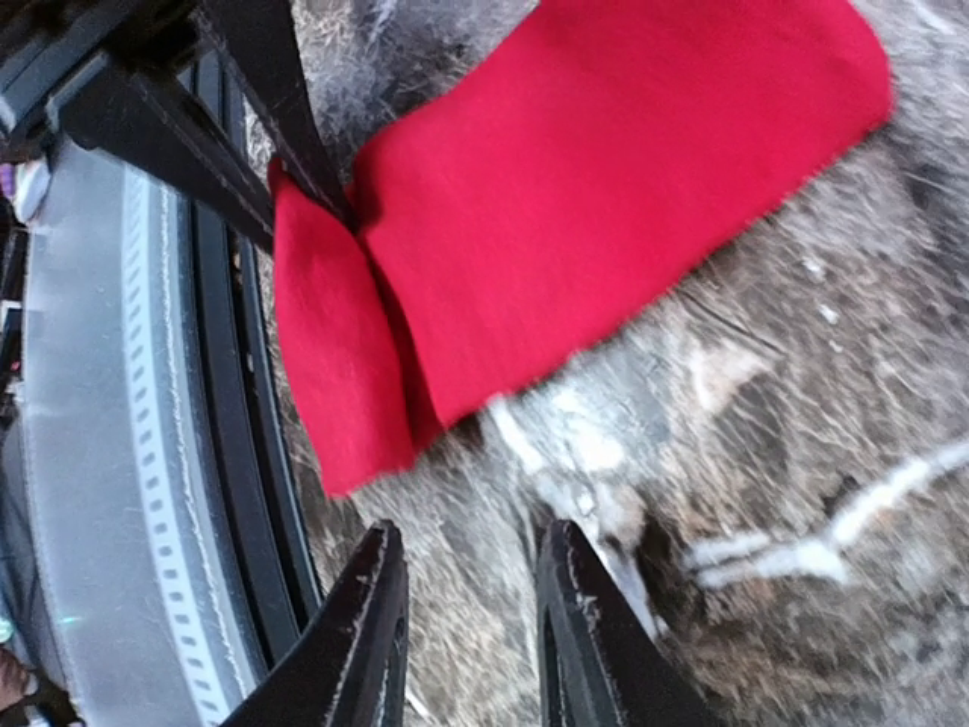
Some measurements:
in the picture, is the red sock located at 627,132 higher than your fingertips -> Yes.
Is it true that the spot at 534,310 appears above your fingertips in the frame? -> Yes.
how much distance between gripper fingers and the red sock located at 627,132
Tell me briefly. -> The distance from the fingertips to the red sock located at 627,132 is 3.3 inches.
